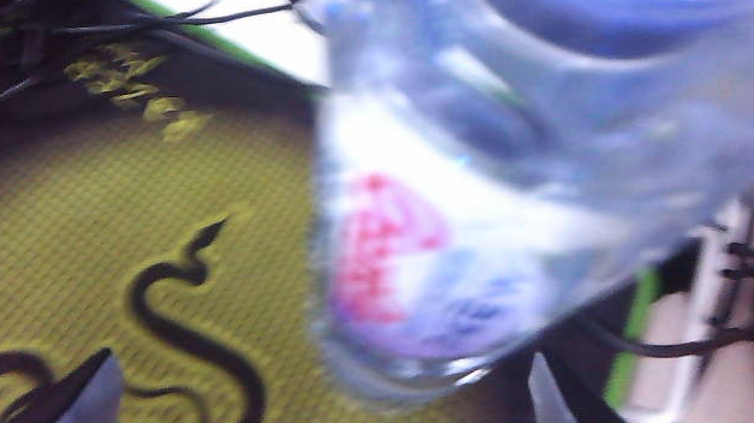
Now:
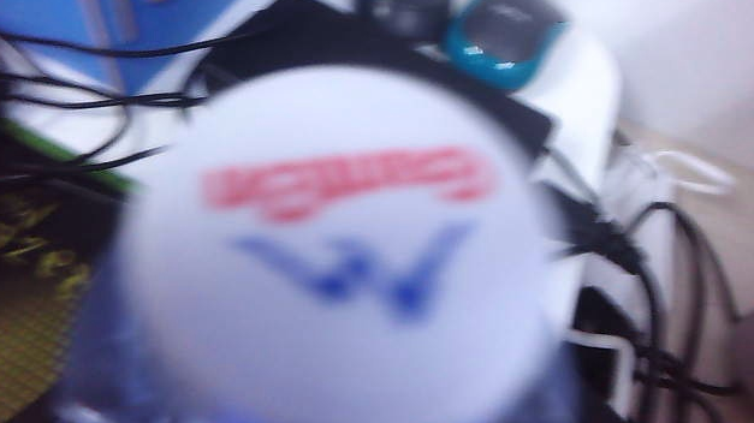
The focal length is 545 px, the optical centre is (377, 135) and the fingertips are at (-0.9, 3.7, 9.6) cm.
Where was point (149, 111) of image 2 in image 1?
out of view
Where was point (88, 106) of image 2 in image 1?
out of view
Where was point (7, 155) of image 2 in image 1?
[116, 10]
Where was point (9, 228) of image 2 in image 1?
[120, 75]
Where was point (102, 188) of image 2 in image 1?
[208, 43]
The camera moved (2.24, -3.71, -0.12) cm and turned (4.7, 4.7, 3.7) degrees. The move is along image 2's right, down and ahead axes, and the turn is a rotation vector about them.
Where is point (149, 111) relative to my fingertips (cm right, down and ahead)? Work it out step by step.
In image 1: out of view, so can't triangulate
Depth by eye: about 26.5 cm
Right of the camera = (x - centre x) * depth / focal length = (149 - 377) * 26.5 / 545 = -11.1 cm
Down from the camera = (y - centre y) * depth / focal length = (111 - 135) * 26.5 / 545 = -1.2 cm
From the fingertips = (right, down, depth) - fingertips = (-11.1, -1.2, 26.5) - (-0.9, 3.7, 9.6) = (-10.2, -4.9, 16.9) cm
Between the fingers? no
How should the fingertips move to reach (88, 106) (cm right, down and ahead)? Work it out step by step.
In image 1: out of view, so can't triangulate
Depth by eye: about 25.5 cm
Right of the camera = (x - centre x) * depth / focal length = (88 - 377) * 25.5 / 545 = -13.5 cm
Down from the camera = (y - centre y) * depth / focal length = (106 - 135) * 25.5 / 545 = -1.4 cm
From the fingertips = (right, down, depth) - fingertips = (-13.5, -1.4, 25.5) - (-0.9, 3.7, 9.6) = (-12.6, -5.1, 15.9) cm
Between the fingers? no
